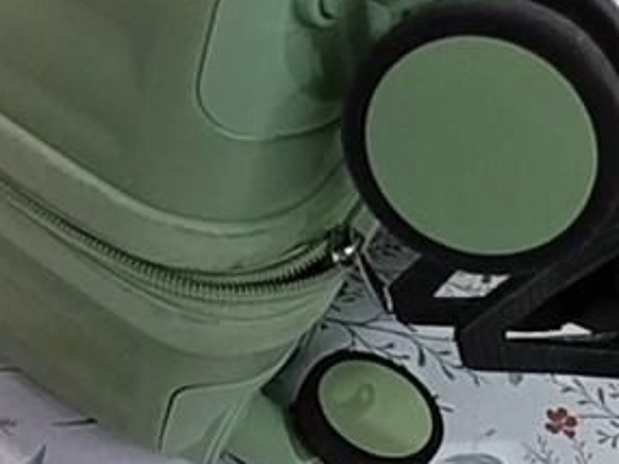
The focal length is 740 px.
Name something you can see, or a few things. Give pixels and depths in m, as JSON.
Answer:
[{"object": "black-rimmed wheel", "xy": [489, 139], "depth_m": 0.131}]

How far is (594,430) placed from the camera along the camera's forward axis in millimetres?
344

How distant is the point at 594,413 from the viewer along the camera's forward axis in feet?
1.16

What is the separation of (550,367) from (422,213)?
99 mm

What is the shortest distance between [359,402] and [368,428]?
1.2 centimetres

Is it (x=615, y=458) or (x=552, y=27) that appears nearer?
(x=552, y=27)

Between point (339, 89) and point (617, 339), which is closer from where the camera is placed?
point (339, 89)

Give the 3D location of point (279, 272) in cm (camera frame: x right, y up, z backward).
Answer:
(-0.8, -1.1, -19.9)

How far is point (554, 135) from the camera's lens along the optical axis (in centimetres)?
12.5

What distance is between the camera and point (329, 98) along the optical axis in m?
0.16

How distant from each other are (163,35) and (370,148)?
1.89 inches

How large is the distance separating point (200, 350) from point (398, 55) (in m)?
0.10

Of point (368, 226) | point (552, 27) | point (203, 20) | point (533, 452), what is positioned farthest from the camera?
point (533, 452)

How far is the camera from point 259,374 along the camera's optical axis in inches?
8.82

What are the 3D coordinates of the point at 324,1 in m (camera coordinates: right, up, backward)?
(0.002, 0.045, -0.140)

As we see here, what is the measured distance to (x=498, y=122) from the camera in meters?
0.13

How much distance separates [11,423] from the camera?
0.877ft

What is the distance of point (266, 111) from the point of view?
0.506 feet
